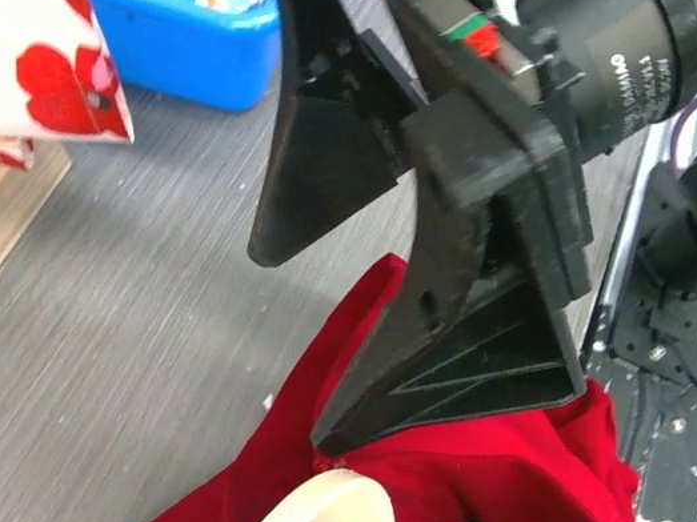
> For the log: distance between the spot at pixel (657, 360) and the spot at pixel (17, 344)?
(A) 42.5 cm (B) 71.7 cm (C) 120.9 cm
A
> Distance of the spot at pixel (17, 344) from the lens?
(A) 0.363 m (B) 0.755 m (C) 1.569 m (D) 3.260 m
A
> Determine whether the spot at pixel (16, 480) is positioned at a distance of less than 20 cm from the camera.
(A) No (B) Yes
A
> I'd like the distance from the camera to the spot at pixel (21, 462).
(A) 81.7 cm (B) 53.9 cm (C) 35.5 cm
C
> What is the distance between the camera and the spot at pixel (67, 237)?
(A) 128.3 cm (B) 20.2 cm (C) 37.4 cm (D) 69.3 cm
C
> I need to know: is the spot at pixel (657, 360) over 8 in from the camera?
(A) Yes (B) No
A
